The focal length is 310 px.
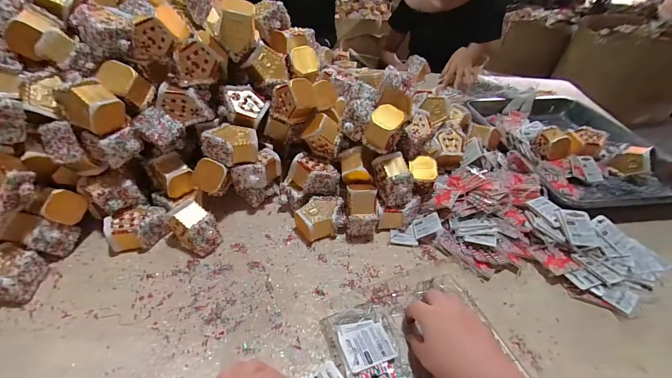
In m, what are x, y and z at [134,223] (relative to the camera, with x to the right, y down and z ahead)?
(-0.305, 0.052, 0.463)

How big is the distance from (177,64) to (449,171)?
1.647ft

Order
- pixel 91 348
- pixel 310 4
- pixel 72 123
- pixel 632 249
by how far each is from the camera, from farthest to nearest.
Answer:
1. pixel 310 4
2. pixel 632 249
3. pixel 72 123
4. pixel 91 348

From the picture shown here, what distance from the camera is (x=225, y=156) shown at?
19.12 inches

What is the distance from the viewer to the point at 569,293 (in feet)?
1.455

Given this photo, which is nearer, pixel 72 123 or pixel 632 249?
pixel 72 123

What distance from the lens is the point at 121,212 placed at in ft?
1.569

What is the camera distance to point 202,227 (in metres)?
0.456

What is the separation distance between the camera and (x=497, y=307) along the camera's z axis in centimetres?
42.6

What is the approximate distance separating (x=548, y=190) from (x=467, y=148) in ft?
0.512

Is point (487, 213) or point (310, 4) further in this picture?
point (310, 4)

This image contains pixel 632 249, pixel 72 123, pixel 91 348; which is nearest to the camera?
pixel 91 348

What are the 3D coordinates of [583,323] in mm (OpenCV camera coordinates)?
(331, 180, 408)

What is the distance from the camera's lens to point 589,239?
469 mm

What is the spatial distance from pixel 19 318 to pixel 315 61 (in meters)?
0.547

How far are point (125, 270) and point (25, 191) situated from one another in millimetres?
159

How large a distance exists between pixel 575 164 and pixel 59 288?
926 mm

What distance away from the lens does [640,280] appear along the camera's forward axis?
0.439 meters

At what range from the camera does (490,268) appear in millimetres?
464

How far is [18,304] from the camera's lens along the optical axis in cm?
40.1

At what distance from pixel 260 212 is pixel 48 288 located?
0.308 m

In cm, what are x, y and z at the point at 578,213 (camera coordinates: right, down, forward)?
(38.2, 3.8, 48.1)
